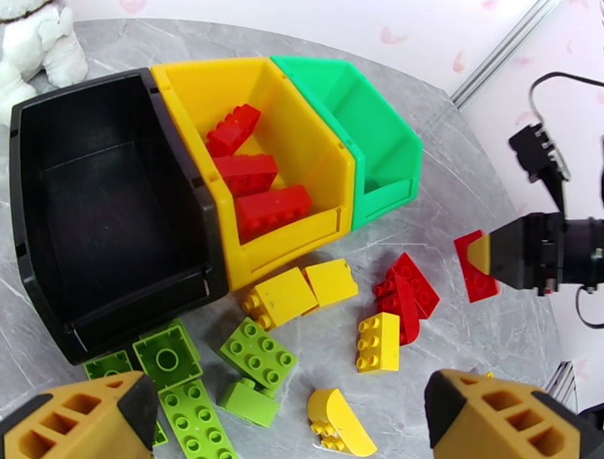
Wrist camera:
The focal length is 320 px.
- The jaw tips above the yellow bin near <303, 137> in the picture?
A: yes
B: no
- B: no
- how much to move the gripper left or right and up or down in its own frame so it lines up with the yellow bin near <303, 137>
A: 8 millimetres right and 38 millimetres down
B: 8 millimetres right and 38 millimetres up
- B: 8 millimetres right and 38 millimetres up
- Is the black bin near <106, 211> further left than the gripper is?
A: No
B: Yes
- B: Yes
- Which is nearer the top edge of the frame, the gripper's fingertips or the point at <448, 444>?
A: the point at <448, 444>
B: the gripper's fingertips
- B: the gripper's fingertips
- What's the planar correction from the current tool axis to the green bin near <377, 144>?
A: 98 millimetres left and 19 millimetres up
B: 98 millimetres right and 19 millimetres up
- B: 98 millimetres right and 19 millimetres up
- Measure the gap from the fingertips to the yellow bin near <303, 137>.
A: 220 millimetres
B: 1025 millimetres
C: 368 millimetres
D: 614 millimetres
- A: 220 millimetres
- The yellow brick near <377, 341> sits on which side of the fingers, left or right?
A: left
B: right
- B: right
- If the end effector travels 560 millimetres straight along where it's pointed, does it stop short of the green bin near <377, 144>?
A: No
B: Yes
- A: No
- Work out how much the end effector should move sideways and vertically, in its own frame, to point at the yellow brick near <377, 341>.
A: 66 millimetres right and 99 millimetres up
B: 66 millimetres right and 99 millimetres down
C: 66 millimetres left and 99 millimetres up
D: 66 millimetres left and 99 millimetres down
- B: 66 millimetres right and 99 millimetres down
